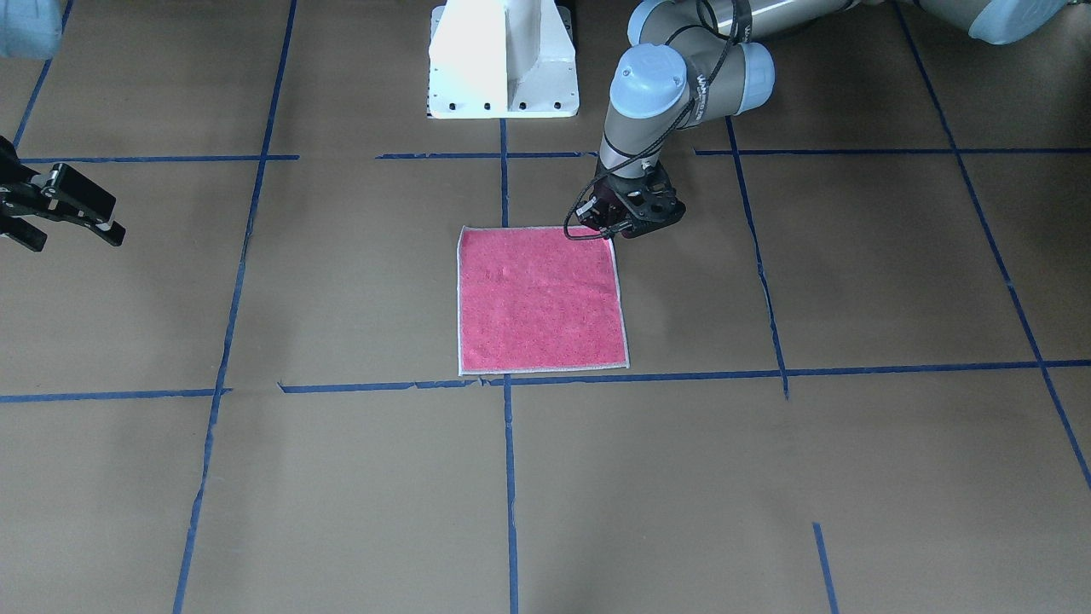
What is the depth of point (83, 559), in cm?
72.2
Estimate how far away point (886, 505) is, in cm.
78.5
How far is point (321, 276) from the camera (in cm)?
88.8
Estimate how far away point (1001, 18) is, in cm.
70.0
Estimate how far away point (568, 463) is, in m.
0.790
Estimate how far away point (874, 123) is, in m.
1.065
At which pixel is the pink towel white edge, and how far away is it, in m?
(531, 299), 0.886 m
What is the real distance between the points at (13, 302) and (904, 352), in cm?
130.7
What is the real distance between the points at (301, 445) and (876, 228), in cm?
94.3
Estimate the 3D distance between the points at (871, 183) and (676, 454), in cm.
60.0
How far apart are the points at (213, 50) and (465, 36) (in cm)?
46.9
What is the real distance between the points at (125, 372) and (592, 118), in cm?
81.5
